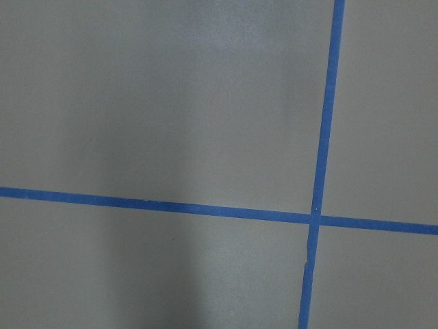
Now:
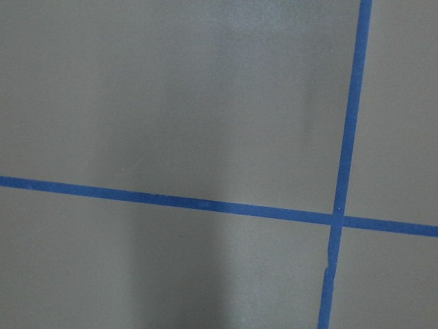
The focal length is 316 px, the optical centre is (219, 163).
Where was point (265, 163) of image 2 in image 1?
[250, 169]
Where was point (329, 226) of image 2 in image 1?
[308, 225]
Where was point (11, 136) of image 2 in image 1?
[8, 148]
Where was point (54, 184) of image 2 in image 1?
[51, 193]
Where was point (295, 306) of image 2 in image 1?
[278, 299]
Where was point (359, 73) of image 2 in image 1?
[332, 87]
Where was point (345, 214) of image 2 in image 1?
[322, 213]
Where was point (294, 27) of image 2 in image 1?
[274, 45]
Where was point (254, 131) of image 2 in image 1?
[239, 140]
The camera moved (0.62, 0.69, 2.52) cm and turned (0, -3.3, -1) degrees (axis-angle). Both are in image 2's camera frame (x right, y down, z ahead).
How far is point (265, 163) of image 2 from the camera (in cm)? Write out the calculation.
In image 1: (250, 169)
Lens distortion: small
Corrected for the turn = (250, 169) rotated by (0, 3.3, 1) degrees = (268, 170)
Shift in y = 170 - 163 = 7 px, too small to triangulate
Depth by eye: about 28.6 cm
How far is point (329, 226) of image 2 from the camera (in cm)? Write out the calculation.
In image 1: (308, 225)
Lens distortion: small
Corrected for the turn = (308, 225) rotated by (0, 3.3, 1) degrees = (327, 228)
Shift in x = 327 - 329 = -2 px, too small to triangulate
Depth by eye: about 28.6 cm
